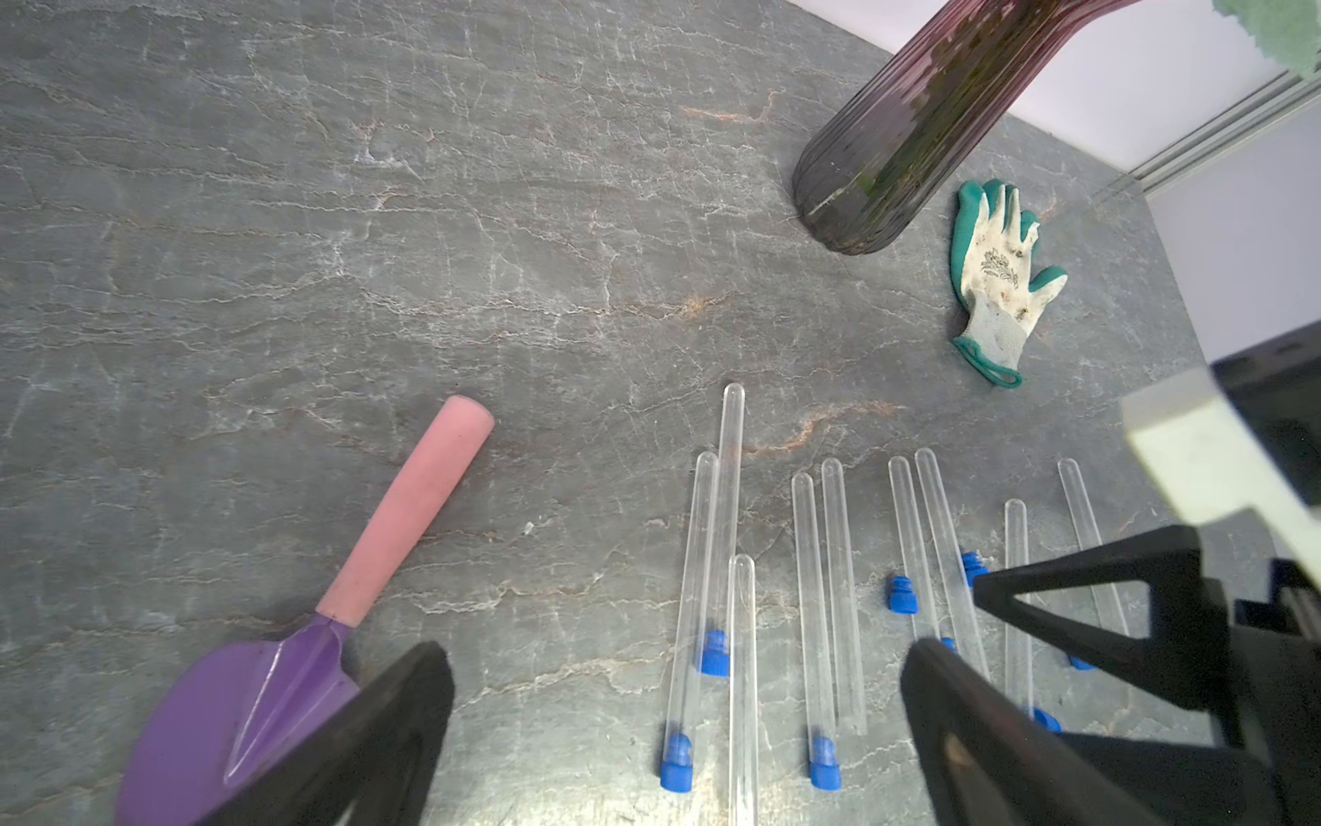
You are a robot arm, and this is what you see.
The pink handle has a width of 2 cm.
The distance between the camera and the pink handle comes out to 20 cm.
